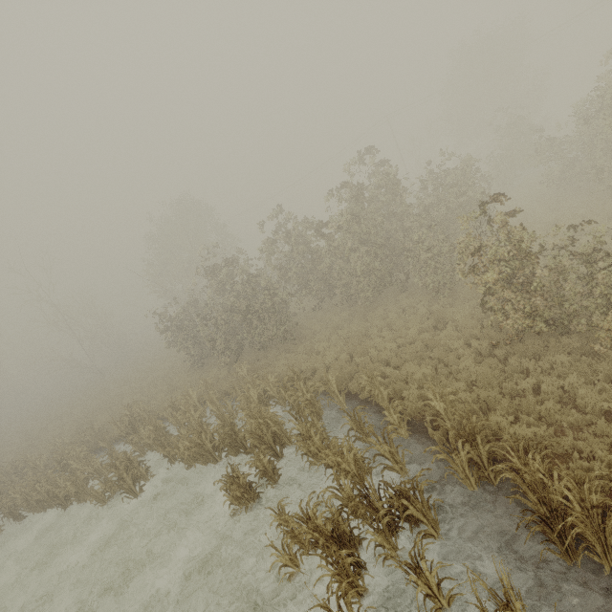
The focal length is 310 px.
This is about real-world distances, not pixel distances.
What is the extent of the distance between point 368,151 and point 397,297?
320 inches

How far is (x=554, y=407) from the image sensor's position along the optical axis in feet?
22.3

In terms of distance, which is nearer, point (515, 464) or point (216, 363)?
point (515, 464)

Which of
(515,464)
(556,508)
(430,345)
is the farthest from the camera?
(430,345)

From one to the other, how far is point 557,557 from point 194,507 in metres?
10.1

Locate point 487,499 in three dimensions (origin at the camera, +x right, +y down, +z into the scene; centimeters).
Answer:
(370, 395, 624)

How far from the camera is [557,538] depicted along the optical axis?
4613mm

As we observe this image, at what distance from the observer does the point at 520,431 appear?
21.5 feet

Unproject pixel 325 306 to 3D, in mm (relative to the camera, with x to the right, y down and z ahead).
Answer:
(1347, 33, 21031)

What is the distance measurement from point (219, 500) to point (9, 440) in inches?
1252

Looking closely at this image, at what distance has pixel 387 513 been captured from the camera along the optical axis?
6.39 meters

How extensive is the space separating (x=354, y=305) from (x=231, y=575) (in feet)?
45.7

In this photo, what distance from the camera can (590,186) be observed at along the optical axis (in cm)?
1798

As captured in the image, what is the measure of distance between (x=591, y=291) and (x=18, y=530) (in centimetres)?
2461

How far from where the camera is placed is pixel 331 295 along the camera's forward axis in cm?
2061

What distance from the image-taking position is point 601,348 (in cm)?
727

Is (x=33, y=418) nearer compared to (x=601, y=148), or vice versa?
(x=601, y=148)

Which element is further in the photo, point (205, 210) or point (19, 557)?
point (205, 210)

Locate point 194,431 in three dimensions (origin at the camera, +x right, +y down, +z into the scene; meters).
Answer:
(-4.27, 4.82, 11.73)

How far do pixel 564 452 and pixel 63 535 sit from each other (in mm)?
18010

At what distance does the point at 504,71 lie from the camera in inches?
1244

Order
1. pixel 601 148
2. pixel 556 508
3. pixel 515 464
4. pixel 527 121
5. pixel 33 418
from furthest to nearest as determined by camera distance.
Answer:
pixel 33 418 → pixel 527 121 → pixel 601 148 → pixel 515 464 → pixel 556 508

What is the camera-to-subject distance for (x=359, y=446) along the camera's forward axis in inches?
360
